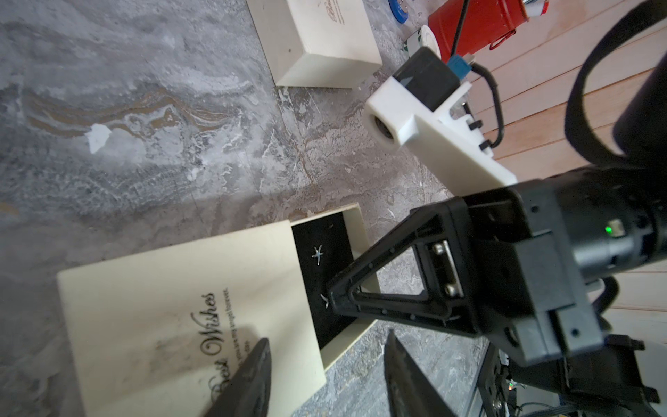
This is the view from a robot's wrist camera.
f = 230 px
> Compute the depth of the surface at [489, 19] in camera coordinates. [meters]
0.338 m
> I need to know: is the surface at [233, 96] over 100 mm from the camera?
yes
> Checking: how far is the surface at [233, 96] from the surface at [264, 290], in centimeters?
11.2 cm
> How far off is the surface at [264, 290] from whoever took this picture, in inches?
4.0 in
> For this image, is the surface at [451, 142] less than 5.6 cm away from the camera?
no
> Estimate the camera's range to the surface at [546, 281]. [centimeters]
8.9 cm
